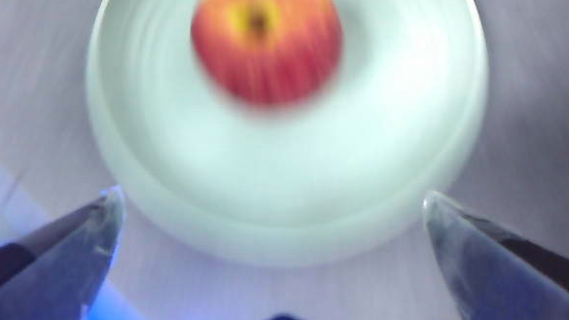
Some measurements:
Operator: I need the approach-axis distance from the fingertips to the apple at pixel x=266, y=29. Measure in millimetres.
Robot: 67 millimetres
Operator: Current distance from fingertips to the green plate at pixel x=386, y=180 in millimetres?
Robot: 110 millimetres
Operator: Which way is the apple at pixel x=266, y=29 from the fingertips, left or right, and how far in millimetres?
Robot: left 4 millimetres
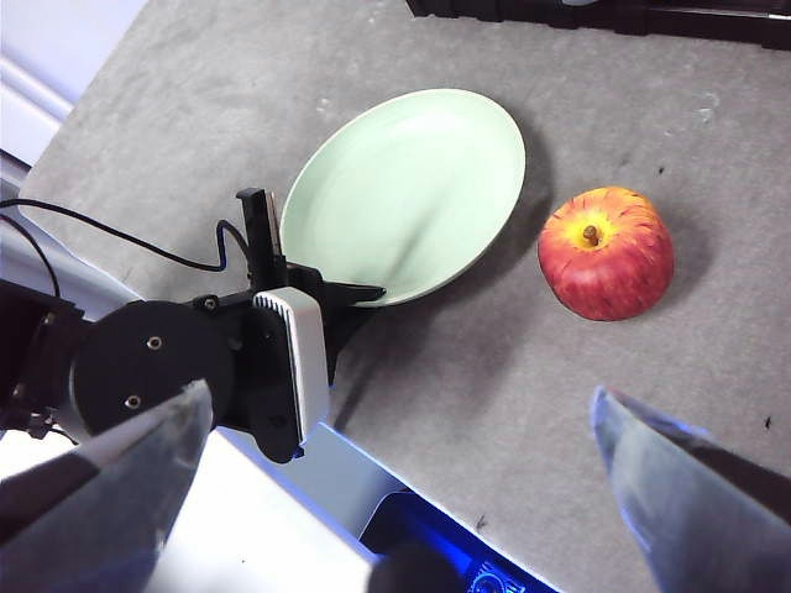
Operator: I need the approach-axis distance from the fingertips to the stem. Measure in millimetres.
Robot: 179 millimetres
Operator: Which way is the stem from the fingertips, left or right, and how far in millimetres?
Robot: right 102 millimetres
